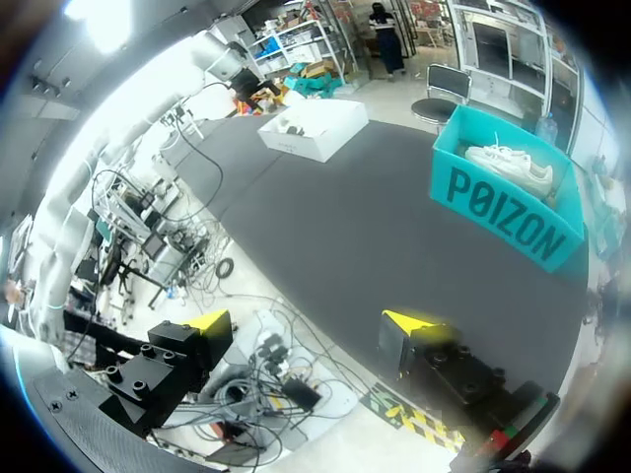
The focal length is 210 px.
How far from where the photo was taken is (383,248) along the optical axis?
0.445 metres

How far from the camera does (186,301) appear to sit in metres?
1.663

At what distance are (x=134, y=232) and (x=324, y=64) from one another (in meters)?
3.542

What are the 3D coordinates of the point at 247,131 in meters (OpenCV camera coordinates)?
(-0.377, -0.669, 1.135)

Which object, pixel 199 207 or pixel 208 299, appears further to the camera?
pixel 199 207

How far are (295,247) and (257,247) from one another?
0.398 ft

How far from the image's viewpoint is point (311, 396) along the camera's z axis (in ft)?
2.739

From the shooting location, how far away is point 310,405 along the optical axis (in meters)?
0.806

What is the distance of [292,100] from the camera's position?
9.298ft

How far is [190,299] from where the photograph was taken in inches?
65.28

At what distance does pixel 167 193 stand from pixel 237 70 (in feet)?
11.702

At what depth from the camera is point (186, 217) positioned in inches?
95.41

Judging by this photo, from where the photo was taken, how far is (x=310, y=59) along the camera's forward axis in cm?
260.9

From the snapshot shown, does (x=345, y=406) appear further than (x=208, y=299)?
No

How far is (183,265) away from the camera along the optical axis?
1863 mm

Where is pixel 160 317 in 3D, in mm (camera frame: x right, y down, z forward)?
(-1588, 844, 1700)

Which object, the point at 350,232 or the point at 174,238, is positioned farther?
the point at 174,238

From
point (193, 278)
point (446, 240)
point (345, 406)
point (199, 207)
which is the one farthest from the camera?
point (199, 207)

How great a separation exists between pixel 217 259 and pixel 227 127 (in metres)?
1.157

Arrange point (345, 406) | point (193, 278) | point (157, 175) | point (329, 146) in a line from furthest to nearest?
point (157, 175)
point (193, 278)
point (345, 406)
point (329, 146)

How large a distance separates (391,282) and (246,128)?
1.261 meters

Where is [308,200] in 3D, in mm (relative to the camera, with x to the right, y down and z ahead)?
(-1, -114, 607)

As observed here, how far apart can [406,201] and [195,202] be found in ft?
9.109
